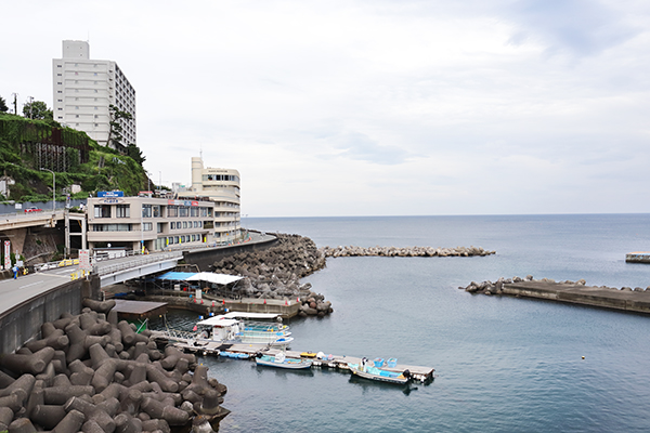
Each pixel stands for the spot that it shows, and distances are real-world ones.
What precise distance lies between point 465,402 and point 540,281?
138ft

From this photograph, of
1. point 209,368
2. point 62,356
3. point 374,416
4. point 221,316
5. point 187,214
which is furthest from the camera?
point 187,214

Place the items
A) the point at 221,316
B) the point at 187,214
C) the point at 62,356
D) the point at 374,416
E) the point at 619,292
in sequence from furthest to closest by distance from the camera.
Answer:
the point at 187,214
the point at 619,292
the point at 221,316
the point at 374,416
the point at 62,356

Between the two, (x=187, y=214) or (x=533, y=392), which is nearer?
(x=533, y=392)

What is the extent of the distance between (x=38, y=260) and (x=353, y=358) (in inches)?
1503

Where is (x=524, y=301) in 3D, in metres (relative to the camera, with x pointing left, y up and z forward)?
(-25.37, -10.79, 56.47)

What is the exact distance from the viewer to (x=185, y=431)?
22.3 m

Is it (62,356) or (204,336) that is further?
(204,336)

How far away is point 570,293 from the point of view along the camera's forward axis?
54.8 meters

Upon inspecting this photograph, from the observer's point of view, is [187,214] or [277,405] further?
[187,214]

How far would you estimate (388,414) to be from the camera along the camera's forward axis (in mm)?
25953

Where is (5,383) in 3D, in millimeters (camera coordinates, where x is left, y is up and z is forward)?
(13122, -6884, 18297)

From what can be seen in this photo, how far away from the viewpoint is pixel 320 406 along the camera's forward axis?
26859mm

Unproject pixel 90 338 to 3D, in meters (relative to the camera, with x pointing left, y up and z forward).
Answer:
(12.30, -6.39, 23.33)

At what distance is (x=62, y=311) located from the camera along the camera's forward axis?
2738 centimetres

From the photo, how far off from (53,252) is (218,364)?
3226 centimetres

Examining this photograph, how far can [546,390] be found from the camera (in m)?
28.9

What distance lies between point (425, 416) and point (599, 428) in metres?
9.21

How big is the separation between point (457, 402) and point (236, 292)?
29.4 m

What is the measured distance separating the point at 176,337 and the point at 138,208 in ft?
86.8

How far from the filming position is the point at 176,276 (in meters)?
51.6

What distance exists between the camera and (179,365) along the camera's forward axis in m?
26.9

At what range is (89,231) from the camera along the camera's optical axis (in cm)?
5659
